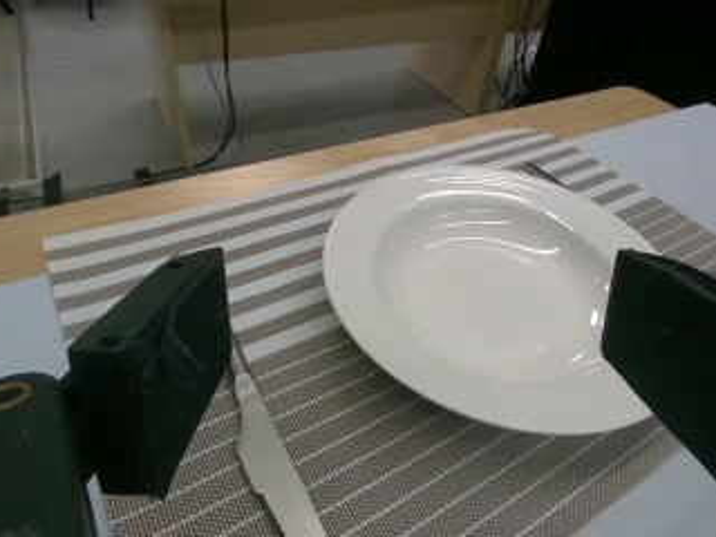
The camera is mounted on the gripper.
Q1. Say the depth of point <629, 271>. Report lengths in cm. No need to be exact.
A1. 9

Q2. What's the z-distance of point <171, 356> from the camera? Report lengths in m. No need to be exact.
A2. 0.07

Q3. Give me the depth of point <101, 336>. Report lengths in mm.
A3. 66

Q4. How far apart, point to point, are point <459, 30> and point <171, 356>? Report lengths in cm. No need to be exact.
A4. 191

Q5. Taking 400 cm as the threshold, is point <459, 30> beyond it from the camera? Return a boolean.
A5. False

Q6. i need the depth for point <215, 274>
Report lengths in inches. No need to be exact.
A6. 4

